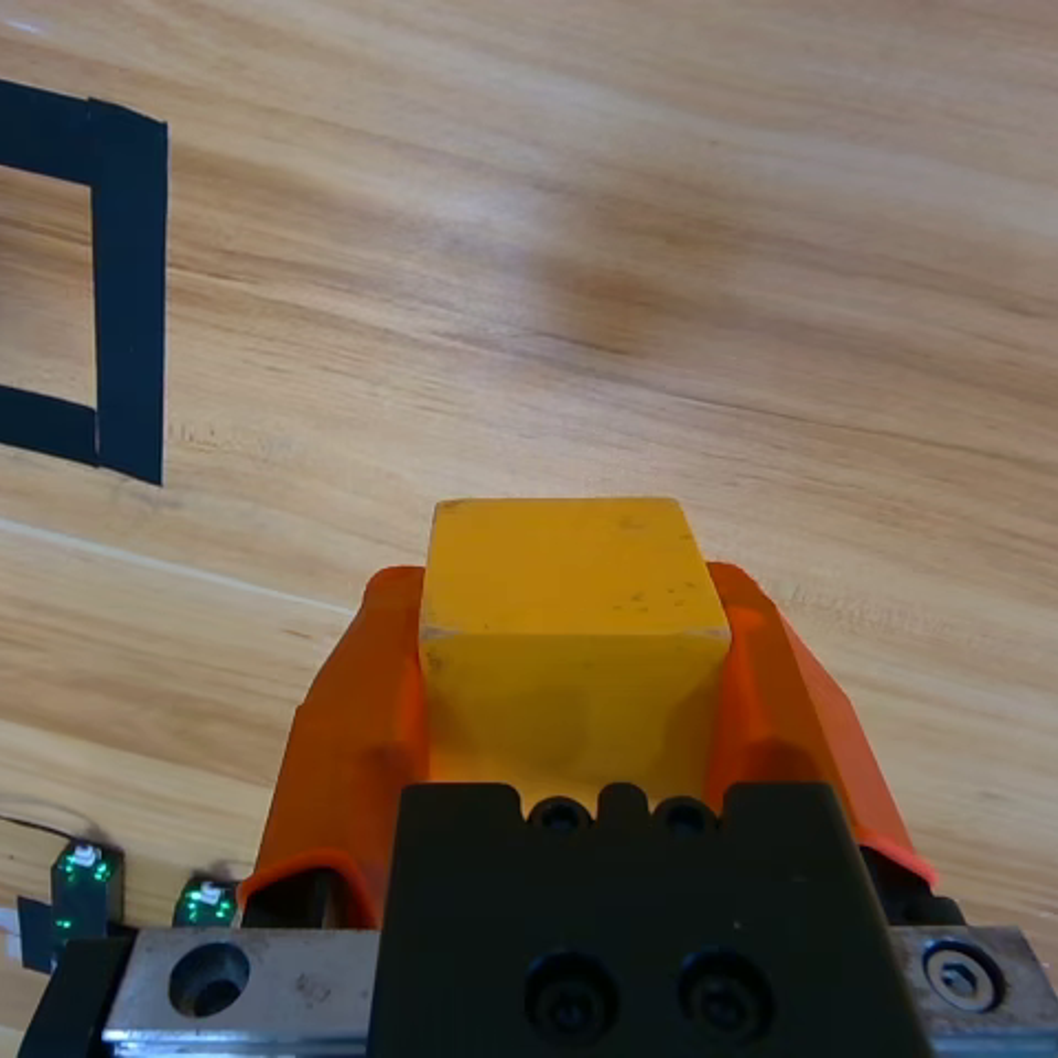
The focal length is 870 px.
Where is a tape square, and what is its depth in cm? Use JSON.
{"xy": [131, 289], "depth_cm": 23.0}
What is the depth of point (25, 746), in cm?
32.7
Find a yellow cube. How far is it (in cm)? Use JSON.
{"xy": [569, 620], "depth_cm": 12.0}
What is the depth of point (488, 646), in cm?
11.9
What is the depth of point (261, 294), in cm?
22.7
